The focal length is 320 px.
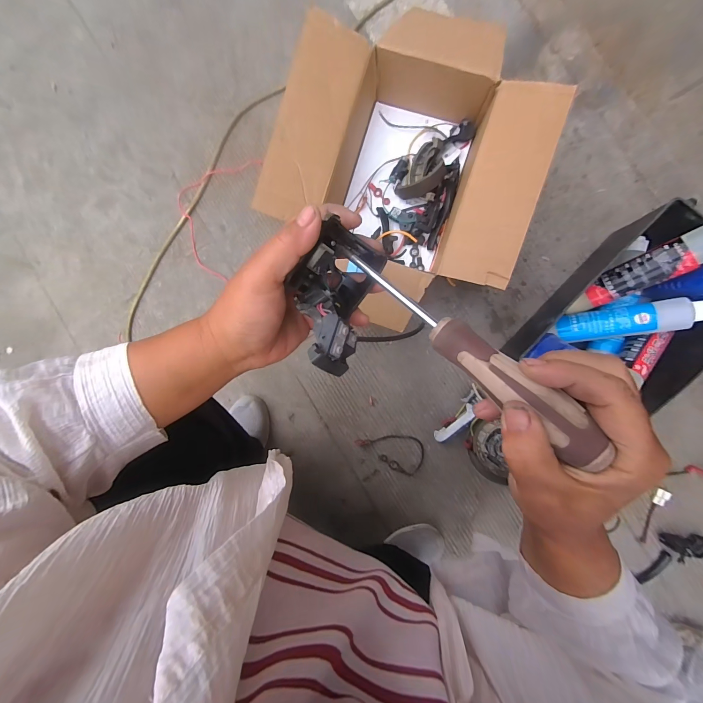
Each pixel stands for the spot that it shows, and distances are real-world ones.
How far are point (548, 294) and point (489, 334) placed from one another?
5.01 inches

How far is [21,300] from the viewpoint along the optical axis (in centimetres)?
73.6

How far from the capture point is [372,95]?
0.592 m

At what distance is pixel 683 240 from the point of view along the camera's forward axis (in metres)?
0.469

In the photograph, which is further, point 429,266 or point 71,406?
point 429,266

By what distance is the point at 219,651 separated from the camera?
116 mm

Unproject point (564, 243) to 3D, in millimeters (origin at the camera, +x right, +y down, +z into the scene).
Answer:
(401, -204, 607)

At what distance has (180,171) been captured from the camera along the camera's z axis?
0.685 m

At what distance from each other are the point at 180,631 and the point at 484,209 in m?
0.524

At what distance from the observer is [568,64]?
0.602 m

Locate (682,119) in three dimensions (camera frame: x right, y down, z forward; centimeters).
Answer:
(59.3, -41.6, 58.0)

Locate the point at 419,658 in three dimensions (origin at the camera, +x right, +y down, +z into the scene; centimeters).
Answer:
(4.4, 20.1, 21.1)

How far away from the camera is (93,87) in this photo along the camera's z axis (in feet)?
2.344

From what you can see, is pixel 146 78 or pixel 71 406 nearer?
pixel 71 406

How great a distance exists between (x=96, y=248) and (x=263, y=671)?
0.869m

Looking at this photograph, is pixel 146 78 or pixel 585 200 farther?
pixel 146 78

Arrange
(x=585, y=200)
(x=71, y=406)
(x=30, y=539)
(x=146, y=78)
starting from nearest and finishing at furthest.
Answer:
(x=30, y=539) → (x=71, y=406) → (x=585, y=200) → (x=146, y=78)

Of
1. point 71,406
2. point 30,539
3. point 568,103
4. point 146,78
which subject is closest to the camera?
point 30,539

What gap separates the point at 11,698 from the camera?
0.105 meters

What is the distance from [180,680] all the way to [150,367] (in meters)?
0.170

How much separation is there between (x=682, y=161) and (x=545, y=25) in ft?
1.170

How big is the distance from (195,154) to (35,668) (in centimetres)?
80.6

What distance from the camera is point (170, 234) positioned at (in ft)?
2.273
